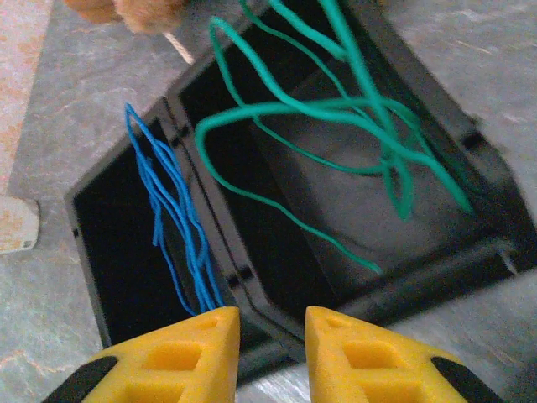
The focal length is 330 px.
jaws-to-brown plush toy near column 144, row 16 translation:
8 cm to the left, then 9 cm up, then 17 cm forward.
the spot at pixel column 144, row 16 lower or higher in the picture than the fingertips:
Higher.
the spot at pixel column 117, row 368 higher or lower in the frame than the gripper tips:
Lower.
